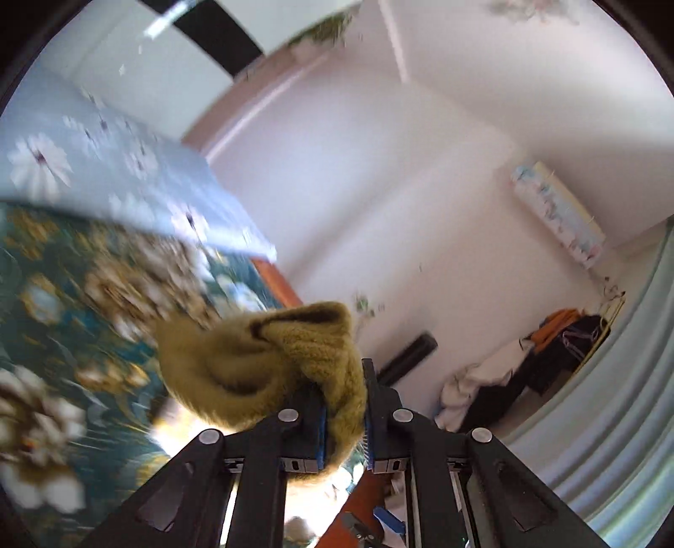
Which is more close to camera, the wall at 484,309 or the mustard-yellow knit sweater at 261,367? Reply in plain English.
Checking the wall at 484,309 against the mustard-yellow knit sweater at 261,367, the one with less depth is the mustard-yellow knit sweater.

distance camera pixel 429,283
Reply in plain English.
As far as I can tell, pixel 429,283 is 1.71 meters from the camera.

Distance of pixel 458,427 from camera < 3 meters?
Yes

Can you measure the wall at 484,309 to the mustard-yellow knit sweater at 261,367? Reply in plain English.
From the wall at 484,309 to the mustard-yellow knit sweater at 261,367 it is 1.76 meters.

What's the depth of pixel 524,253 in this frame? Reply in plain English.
Pixel 524,253 appears at a camera distance of 1.46 meters.

